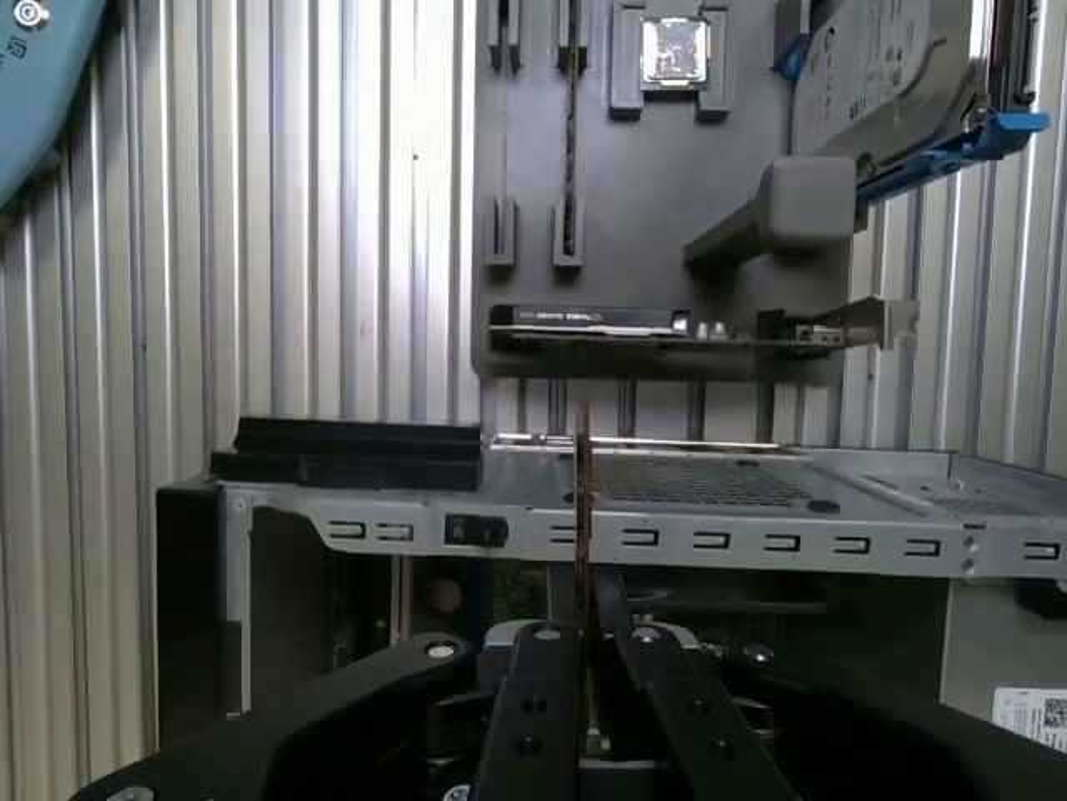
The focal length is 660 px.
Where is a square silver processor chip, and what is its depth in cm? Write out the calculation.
Location: (672, 40)
Edge pixels: (642, 52), (707, 52)
Apparent size = 707 - 642 = 65 px
Real size ≈ 3.3 cm
Distance = focal length · real size / apparent size = 660 · 3.3 / 65 = 33.5 cm
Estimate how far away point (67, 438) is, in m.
0.374
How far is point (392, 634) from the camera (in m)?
0.352
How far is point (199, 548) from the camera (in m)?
0.208
